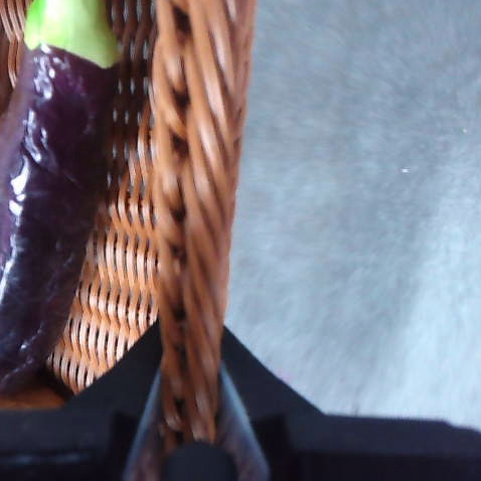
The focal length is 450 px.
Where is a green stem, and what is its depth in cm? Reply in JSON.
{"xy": [71, 25], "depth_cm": 12.5}
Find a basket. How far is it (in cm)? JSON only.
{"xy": [179, 244], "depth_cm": 9.6}
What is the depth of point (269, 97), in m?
0.216
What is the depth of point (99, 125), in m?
0.138
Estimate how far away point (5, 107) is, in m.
0.178
